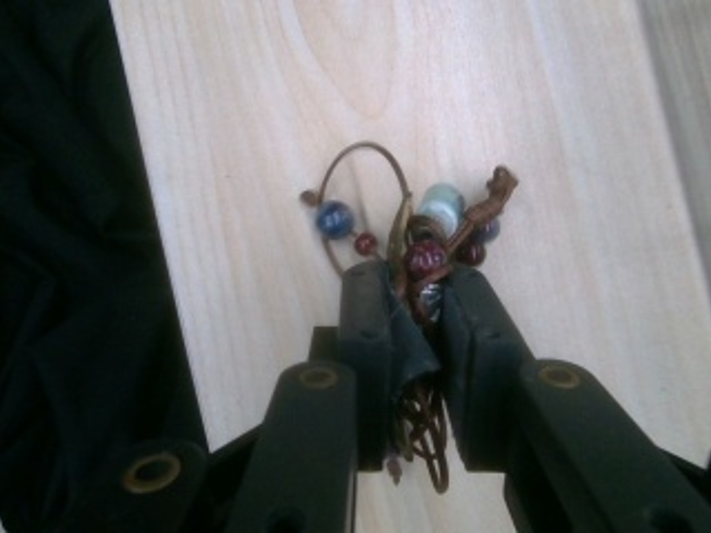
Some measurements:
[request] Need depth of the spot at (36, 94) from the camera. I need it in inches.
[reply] Roughly 8.9in from the viewpoint.
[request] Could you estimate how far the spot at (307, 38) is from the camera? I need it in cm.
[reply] Roughly 12.9cm.
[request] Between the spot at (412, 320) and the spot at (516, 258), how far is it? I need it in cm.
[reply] That's roughly 4.8cm.
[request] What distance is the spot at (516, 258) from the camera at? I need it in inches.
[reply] About 5.0in.
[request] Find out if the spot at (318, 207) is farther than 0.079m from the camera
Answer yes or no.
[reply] Yes
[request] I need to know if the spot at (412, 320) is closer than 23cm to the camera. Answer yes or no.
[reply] Yes
